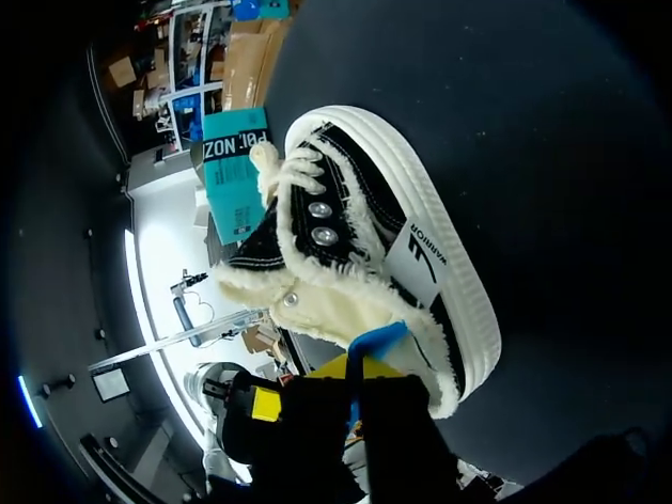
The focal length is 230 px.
Q: Which one is more in the foreground, the point at (386,380) or the blue-edged insole at (376,339)?
A: The point at (386,380)
Q: Depth to the point at (384,187), please. In cm, please. Round it.
A: ~12cm
Q: What's the camera depth reading for the point at (397,226)? In cm, please. Round it.
A: ~12cm
Q: Compare the depth of the point at (208,135) and the point at (453,185); which is closer to the camera?
A: The point at (453,185)
Q: Say the depth of the point at (488,251). In cm, please. Round it.
A: ~11cm
Q: From the camera, how far is the point at (198,221)? In cm, please. Round it.
A: ~273cm
Q: Can you estimate how far the point at (384,187) is from the blue-edged insole at (376,339)? In cm, please. Round it.
A: ~8cm
